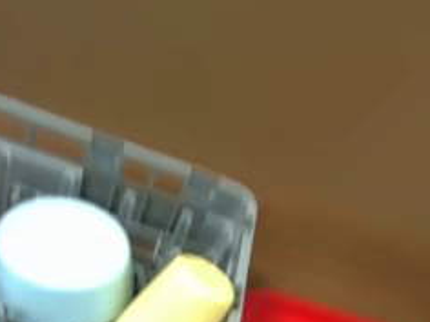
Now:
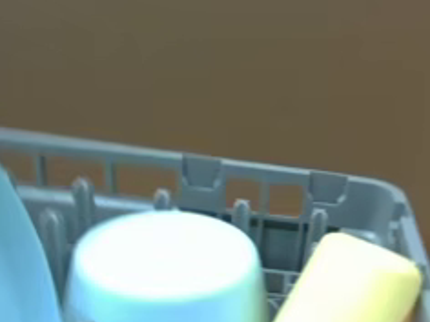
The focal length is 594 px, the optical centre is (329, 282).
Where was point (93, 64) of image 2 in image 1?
[28, 7]
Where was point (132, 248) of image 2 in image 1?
[38, 237]
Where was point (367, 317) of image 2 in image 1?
out of view
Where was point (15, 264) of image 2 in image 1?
out of view
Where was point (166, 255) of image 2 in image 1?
[63, 249]
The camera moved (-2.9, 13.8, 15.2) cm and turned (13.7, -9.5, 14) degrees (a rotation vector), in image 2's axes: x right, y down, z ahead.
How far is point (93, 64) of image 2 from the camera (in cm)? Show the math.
Same point in image 1: (28, 7)
Lens distortion: too large to triangulate
Depth by eye ~ 53.0 cm
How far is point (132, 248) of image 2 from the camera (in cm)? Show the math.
Same point in image 1: (38, 237)
Lens distortion: small
Without the rotation = (38, 237) rotated by (-13.7, 9.5, -14) degrees = (161, 435)
Shift in y = 435 - 248 = 187 px
Pixels from centre = 435 - 282 = 153 px
Depth = (focal length * move down - pixels from centre * move ahead) / shift = (594 * 13.8 - 153 * 15.2) / 187 = (8197.2 - 2325.6) / 187 = 5871.6 / 187 = 31.4 cm
